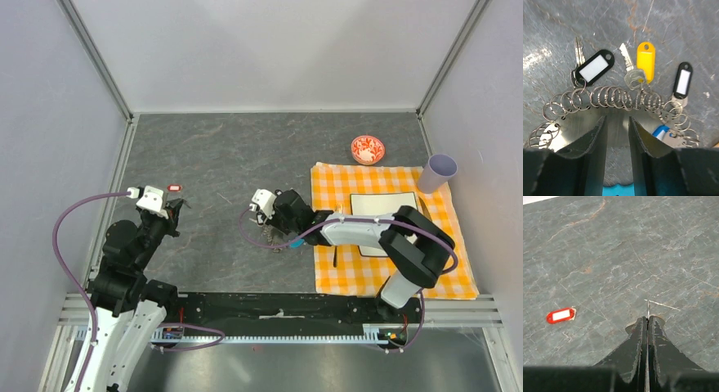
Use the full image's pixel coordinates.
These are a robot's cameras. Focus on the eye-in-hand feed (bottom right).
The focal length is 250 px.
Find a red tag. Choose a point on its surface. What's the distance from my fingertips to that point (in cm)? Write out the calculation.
Where the fingertips would meet: at (648, 321), depth ≈ 14.9 cm
Red tag: at (562, 316), depth ≈ 43.6 cm
Forward = object depth − fingertip depth = 43.6 − 14.9 = 28.7 cm
Right of the fingertips ≈ -15.3 cm
Down from the fingertips ≈ 2.7 cm
Distance = √(forward² + right² + down²) = √(28.7² + (-15.3)² + 2.7²) = 32.6 cm
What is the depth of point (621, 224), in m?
0.564
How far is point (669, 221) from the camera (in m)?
0.566
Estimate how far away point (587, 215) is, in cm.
58.6
